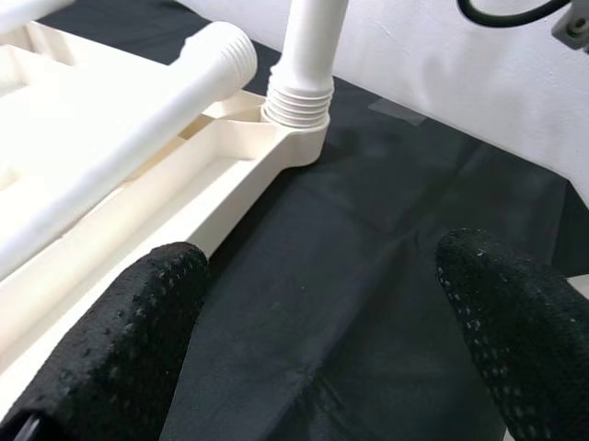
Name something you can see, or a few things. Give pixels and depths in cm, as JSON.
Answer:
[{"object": "corner socket", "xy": [300, 143], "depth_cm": 28.8}]

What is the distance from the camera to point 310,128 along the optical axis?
28.7cm

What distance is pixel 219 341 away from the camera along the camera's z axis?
0.194m

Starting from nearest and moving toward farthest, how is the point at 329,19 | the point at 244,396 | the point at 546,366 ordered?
the point at 546,366 → the point at 244,396 → the point at 329,19

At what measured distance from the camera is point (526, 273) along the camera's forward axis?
0.237 ft

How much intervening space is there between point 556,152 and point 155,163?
0.362 m

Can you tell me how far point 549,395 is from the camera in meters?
0.062

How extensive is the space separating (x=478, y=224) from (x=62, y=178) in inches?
11.28

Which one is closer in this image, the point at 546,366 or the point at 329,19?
the point at 546,366

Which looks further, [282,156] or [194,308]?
[282,156]

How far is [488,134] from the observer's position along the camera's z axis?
1.255ft

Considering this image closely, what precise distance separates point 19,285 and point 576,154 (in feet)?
1.447

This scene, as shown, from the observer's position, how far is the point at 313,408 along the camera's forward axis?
177 mm

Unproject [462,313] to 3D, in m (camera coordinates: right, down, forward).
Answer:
(0.039, 0.022, 0.088)

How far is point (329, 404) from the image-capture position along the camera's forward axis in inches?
7.08

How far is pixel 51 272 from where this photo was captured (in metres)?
0.195

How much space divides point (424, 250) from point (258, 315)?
126mm

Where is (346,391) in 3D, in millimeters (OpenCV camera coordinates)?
(25, 85, 185)
